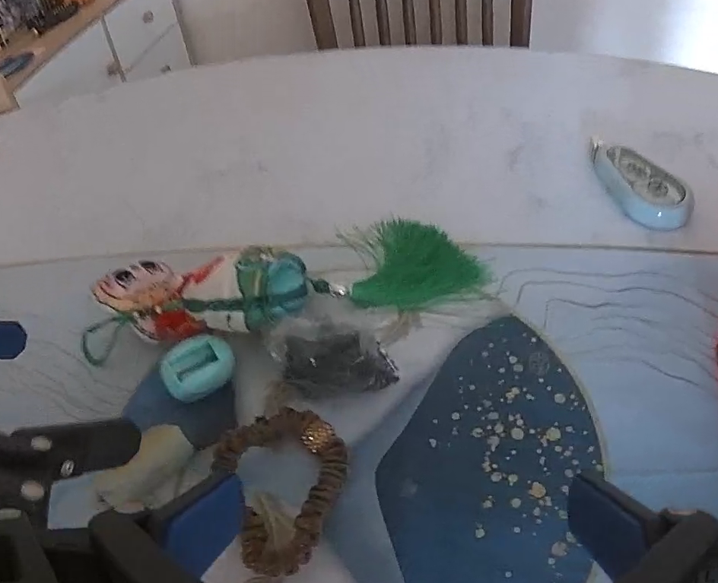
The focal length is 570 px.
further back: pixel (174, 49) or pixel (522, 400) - pixel (174, 49)
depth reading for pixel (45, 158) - 0.528 metres
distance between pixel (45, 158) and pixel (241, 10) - 0.815 metres
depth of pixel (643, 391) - 0.250 metres
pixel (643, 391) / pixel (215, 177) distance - 0.339 metres
